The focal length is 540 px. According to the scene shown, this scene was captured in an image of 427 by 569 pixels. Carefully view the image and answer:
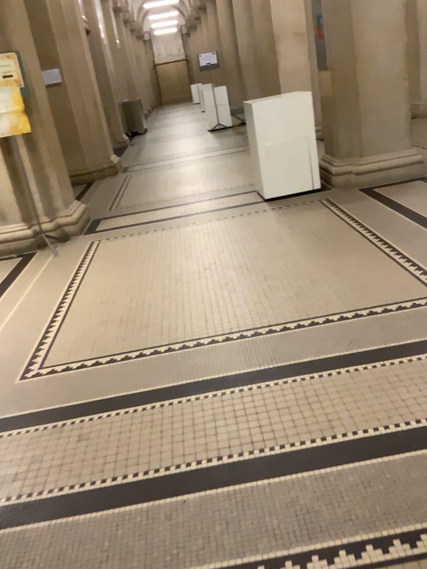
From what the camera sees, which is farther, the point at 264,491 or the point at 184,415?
the point at 184,415

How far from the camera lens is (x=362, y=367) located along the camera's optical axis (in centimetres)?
244

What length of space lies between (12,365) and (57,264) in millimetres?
1877

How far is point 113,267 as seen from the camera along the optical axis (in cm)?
443

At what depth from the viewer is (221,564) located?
1579 millimetres

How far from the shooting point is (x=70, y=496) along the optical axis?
6.44 feet

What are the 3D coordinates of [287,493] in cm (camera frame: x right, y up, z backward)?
(25, -70, -180)

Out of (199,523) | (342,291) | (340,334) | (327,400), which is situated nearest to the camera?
(199,523)

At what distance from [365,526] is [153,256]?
3.18 m

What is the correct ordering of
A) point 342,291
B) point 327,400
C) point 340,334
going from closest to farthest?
point 327,400, point 340,334, point 342,291

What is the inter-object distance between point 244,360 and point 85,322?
1259 millimetres

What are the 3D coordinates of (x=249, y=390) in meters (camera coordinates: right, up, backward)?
(0.16, -0.48, -2.42)

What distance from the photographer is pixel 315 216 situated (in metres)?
4.84

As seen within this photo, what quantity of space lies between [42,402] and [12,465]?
451 mm

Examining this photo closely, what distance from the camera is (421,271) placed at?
131 inches

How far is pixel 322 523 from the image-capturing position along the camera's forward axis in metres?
1.66

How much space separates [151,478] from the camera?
198cm

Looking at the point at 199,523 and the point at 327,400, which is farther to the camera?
the point at 327,400

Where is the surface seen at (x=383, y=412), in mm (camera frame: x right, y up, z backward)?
(662, -502, -2104)

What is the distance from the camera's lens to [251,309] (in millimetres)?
3219

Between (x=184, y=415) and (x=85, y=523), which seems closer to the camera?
(x=85, y=523)

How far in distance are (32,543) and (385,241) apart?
120 inches

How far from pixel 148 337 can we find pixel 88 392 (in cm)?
57
